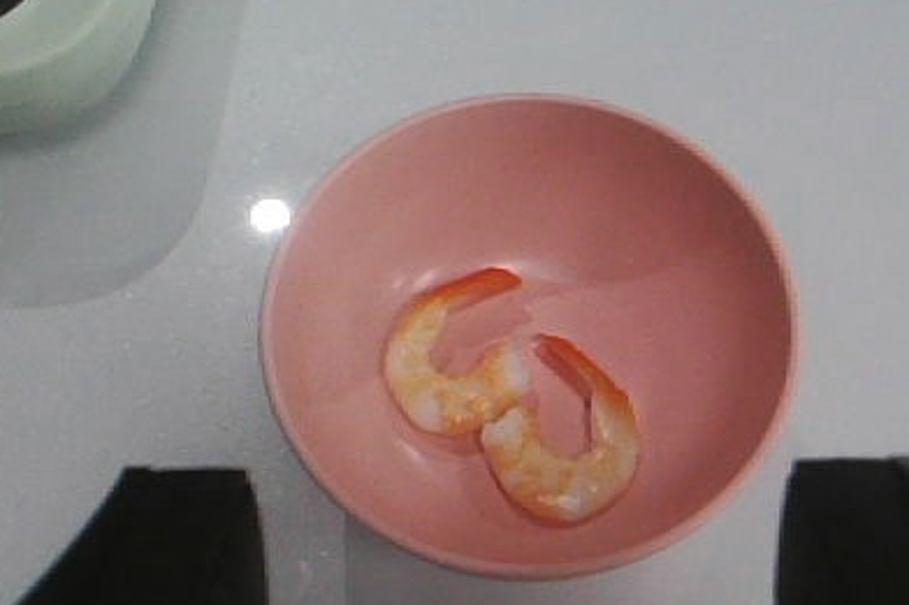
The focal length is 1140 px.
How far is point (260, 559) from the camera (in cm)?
11.3
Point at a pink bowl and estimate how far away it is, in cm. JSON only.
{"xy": [650, 265], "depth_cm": 33.4}
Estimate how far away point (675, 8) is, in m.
0.416
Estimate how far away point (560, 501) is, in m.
0.307
